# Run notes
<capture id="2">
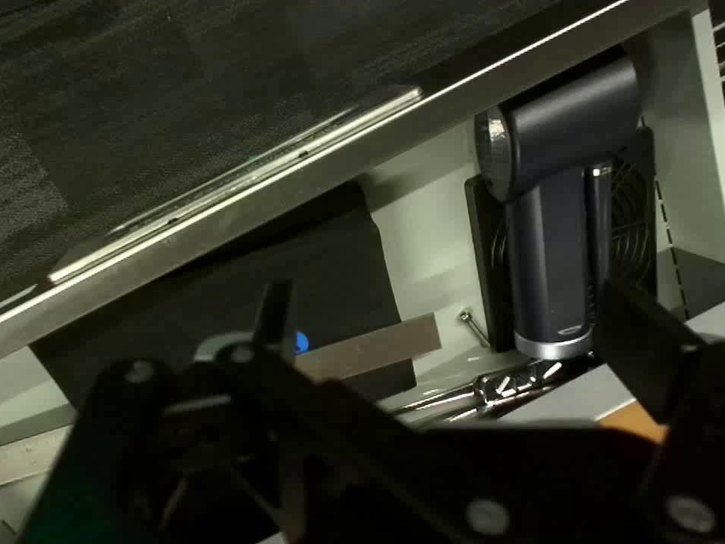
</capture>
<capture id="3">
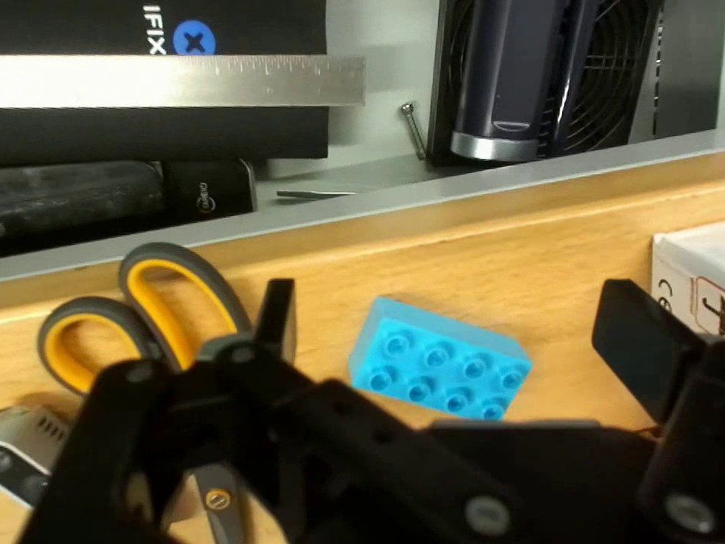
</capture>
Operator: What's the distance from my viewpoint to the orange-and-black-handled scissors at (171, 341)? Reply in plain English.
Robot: Maybe 0.201 m.
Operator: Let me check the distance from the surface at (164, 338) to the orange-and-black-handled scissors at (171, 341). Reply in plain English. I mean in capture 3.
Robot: They're about 0.003 m apart.
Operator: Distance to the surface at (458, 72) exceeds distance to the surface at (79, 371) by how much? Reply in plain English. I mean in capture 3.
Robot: That's about 0.126 m.
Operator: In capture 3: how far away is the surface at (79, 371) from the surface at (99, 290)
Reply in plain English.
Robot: The distance is about 0.031 m.
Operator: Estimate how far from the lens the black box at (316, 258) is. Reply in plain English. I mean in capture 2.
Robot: 0.308 m from the camera.
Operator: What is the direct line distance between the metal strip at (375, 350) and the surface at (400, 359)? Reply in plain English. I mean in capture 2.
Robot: Estimated: 0.018 m.
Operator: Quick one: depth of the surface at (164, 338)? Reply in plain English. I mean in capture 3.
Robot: Its depth is about 0.200 m.
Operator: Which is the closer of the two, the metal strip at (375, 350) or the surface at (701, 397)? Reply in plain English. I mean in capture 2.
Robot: I'd say the surface at (701, 397).
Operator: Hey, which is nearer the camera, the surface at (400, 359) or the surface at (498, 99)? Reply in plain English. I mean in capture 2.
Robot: The surface at (498, 99) is closest.
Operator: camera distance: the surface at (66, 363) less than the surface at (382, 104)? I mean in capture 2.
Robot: no
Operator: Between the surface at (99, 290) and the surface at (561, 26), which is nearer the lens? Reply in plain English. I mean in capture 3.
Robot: Should be the surface at (99, 290).
